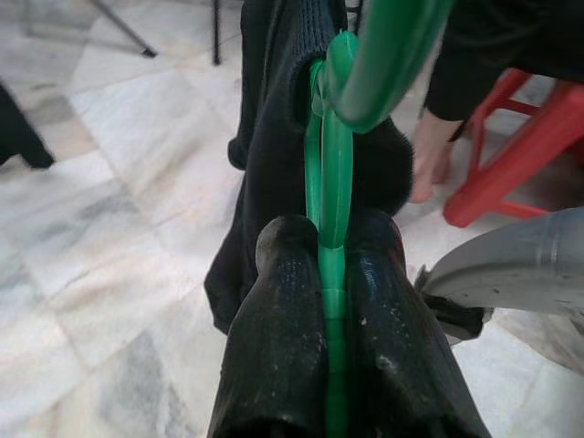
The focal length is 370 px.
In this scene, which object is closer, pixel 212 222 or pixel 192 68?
pixel 212 222

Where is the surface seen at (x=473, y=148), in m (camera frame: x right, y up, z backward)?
(0.436, 0.173, -0.870)

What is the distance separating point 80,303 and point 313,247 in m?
0.880

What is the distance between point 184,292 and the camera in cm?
82.3

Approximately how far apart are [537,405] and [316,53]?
93.6 centimetres

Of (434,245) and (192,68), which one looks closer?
(434,245)

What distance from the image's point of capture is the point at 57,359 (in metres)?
0.753

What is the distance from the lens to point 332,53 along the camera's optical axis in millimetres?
70

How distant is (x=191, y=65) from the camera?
3.590ft

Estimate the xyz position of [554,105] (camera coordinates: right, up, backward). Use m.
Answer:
(0.441, 0.193, -0.606)

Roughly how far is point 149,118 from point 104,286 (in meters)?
0.473

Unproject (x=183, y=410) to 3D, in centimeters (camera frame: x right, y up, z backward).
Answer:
(-21.3, -37.9, -72.7)

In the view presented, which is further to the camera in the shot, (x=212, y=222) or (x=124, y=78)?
(x=124, y=78)

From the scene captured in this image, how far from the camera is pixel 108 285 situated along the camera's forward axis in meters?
0.822

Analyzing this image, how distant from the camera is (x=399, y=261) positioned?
75 millimetres

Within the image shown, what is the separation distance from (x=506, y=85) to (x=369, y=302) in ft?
3.425

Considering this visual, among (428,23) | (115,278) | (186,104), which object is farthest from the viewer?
(186,104)

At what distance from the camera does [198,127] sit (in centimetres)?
100.5

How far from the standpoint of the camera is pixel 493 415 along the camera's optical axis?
0.741 metres

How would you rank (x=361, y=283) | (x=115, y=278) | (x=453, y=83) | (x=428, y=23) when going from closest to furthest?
(x=428, y=23), (x=361, y=283), (x=453, y=83), (x=115, y=278)

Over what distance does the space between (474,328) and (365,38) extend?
449 mm

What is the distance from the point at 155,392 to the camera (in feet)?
2.415

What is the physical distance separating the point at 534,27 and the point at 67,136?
1.057m
